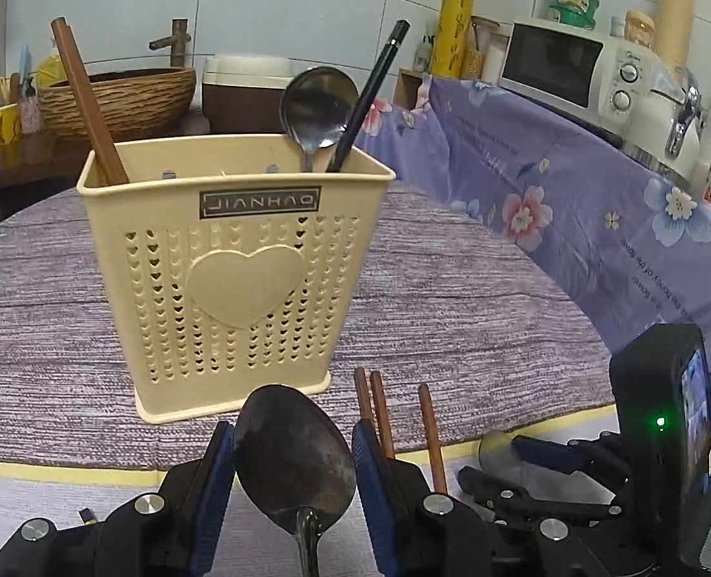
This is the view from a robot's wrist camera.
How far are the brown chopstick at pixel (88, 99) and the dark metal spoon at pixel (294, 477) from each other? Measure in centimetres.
Around 19.3 centimeters.

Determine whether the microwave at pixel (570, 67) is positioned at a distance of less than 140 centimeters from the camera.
Yep.

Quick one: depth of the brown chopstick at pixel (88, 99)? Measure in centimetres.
Around 14.5 centimeters.

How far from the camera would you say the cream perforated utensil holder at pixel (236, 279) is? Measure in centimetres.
Around 17.5 centimeters.

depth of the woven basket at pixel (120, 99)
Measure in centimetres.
Around 60.5 centimeters.

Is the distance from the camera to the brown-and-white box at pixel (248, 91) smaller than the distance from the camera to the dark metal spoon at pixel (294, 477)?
Nope.

